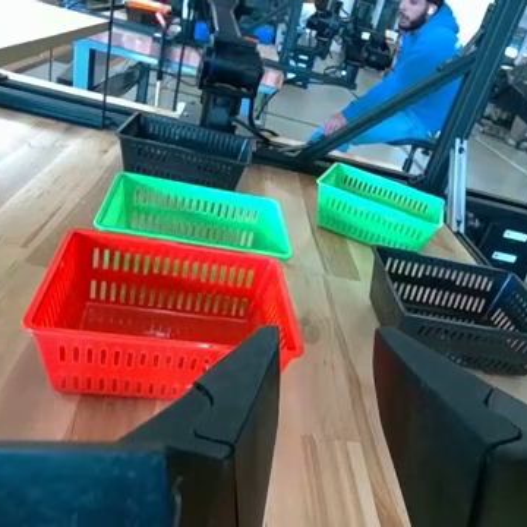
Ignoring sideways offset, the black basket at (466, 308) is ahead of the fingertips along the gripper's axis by 349 millimetres.
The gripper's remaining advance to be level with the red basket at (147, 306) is 240 millimetres.
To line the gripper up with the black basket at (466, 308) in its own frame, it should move 169 millimetres to the right and 151 millimetres down.
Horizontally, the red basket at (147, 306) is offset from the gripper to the left.
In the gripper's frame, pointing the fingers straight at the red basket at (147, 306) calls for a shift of 124 millimetres to the left and 99 millimetres down.
